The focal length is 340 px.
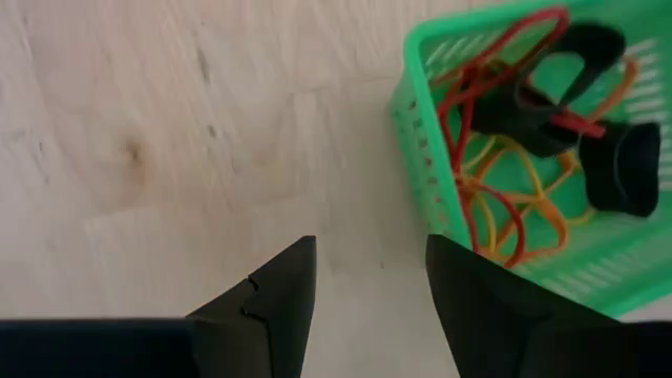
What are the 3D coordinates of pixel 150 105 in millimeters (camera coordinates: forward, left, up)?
(139, 77, 35)

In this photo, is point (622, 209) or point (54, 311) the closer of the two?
point (54, 311)

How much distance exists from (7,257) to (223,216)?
0.081m

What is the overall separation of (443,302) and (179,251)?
109 mm

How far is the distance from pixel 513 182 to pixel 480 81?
0.178ft

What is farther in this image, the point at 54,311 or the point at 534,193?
the point at 534,193

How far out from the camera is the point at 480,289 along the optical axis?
0.238 feet

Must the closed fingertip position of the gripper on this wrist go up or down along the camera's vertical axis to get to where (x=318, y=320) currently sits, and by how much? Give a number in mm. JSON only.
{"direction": "down", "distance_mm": 42}

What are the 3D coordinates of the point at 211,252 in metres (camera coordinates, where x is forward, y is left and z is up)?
(0.146, 0.054, -0.027)

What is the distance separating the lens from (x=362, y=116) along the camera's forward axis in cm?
15.7

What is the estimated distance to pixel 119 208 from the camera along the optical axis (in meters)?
0.138

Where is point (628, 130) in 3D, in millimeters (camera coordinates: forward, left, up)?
(160, -138, 28)

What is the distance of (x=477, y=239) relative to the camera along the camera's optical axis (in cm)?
15.8

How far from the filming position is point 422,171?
0.491ft

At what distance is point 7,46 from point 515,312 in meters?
0.186

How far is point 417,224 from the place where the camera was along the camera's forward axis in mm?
166

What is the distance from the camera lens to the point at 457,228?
0.347 feet

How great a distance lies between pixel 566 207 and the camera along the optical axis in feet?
0.568

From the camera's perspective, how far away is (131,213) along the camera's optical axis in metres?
0.139

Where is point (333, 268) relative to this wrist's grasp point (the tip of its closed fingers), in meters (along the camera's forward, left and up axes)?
(0.049, 0.013, -0.018)

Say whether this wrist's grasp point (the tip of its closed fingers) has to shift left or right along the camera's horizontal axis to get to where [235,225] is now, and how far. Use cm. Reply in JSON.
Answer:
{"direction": "left", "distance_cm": 5.5}

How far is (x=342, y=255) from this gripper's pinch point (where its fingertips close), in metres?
0.052

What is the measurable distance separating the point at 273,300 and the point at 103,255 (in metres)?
0.112

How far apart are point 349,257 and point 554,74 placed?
13.7cm

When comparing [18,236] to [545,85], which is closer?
[18,236]
